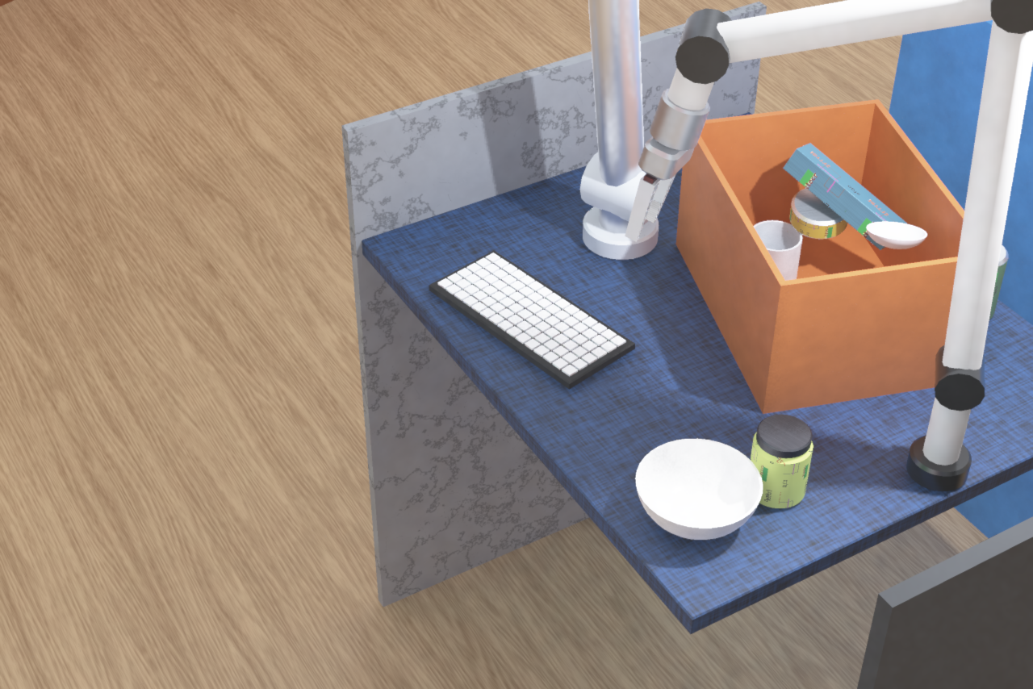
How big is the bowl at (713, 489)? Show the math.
True size ~ 15.6 cm
Opposite edges: (637, 489), (762, 489)
Apparent size = 762 - 637 = 125 px
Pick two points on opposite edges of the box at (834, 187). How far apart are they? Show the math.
True size ~ 15.4 cm
Opposite edges: (793, 153), (875, 221)
Apparent size = sqrt((875 - 793)**2 + (221 - 153)**2) = 107 px
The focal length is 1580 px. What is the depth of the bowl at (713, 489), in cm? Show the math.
Depth = focal length * true size / apparent size = 1580 * 15.6 / 125 = 197.2 cm
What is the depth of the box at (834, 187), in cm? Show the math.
Depth = focal length * true size / apparent size = 1580 * 15.4 / 107 = 227.4 cm
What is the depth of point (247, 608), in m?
3.000
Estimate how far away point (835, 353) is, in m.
2.114
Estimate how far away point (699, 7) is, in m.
4.841
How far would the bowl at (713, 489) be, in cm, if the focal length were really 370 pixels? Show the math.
Depth = focal length * true size / apparent size = 370 * 15.6 / 125 = 46.2 cm
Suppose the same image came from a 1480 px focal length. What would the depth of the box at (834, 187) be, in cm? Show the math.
Depth = focal length * true size / apparent size = 1480 * 15.4 / 107 = 213.0 cm
